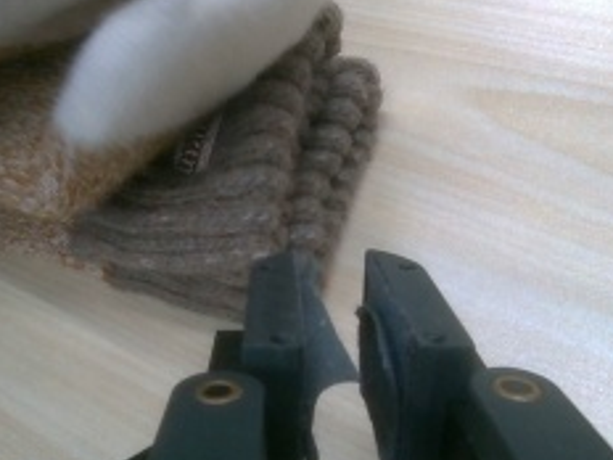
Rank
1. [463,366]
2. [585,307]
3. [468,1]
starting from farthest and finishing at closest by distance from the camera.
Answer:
[468,1] > [585,307] > [463,366]

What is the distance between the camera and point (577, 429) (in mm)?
61

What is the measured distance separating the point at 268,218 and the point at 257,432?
9.8cm

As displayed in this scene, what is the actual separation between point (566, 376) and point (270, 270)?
0.090 meters

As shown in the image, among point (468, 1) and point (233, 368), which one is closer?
point (233, 368)

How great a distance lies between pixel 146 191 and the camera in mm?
166

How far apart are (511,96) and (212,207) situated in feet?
0.319

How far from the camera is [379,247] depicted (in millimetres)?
170

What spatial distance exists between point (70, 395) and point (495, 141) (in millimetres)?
153

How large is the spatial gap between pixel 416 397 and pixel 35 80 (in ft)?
0.460

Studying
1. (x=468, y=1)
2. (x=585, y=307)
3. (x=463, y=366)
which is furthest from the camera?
(x=468, y=1)

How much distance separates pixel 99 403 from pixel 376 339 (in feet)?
0.387

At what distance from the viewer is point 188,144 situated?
0.546 ft

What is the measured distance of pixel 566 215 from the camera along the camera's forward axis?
0.161 meters

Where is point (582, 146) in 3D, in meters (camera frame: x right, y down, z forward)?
(0.078, -0.023, 0.168)

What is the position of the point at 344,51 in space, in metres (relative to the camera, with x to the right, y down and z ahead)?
(0.013, -0.061, 0.200)

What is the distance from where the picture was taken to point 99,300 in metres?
0.188

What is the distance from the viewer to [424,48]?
19.4 cm

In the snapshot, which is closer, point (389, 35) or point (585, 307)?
point (585, 307)

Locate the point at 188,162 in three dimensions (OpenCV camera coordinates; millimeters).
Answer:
(-34, -19, 166)

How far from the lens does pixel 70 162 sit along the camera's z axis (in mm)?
151

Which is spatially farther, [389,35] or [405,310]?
[389,35]

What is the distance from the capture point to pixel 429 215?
0.170 metres
